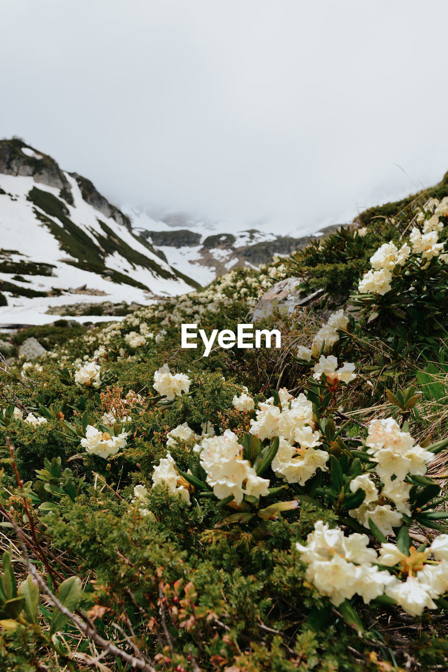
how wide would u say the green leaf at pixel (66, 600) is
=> Roughly 3 cm.
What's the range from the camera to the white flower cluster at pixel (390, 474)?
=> Roughly 52 cm.
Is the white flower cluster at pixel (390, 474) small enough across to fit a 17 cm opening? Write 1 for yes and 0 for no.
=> 1
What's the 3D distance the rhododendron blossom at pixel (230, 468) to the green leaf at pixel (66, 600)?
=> Roughly 30 cm.
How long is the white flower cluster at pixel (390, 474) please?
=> Roughly 15 cm.
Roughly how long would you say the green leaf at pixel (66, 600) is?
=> Roughly 9 cm.
